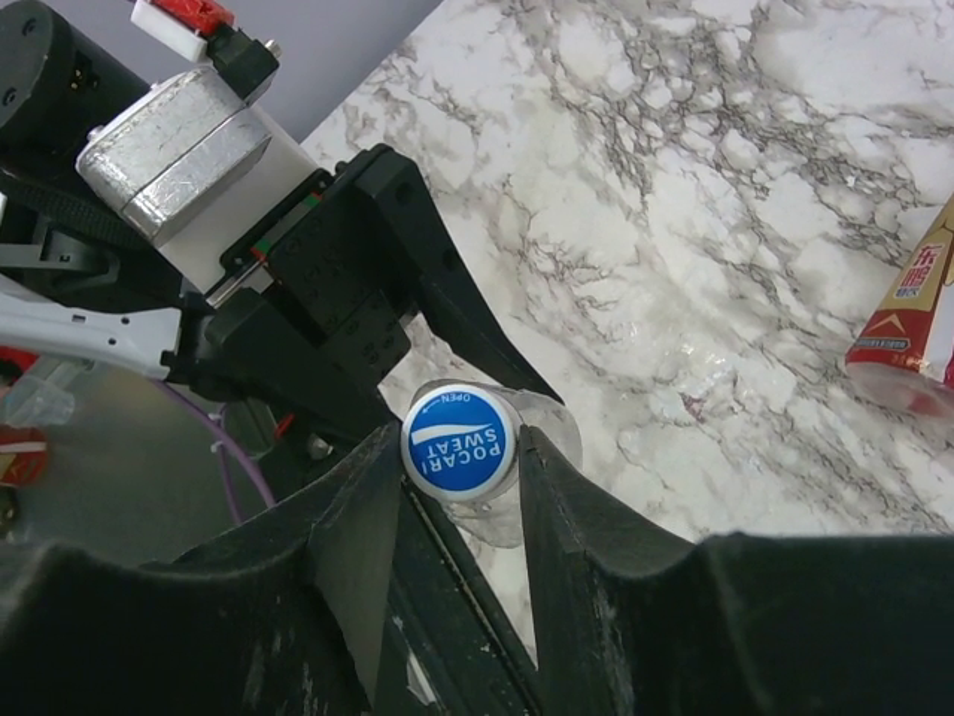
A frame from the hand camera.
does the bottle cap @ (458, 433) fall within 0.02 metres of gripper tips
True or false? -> true
